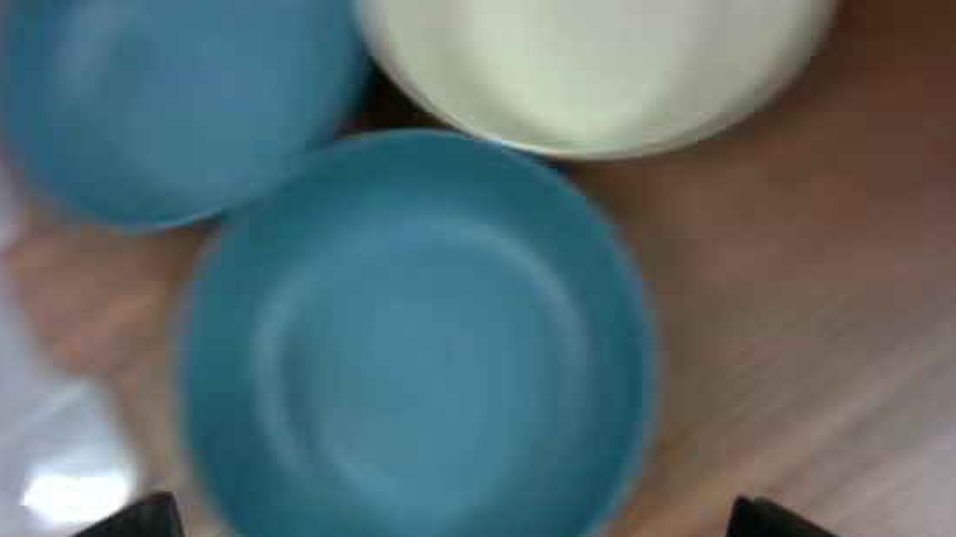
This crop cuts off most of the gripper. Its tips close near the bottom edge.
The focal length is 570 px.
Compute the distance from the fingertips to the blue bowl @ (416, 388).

Close to 187 millimetres.

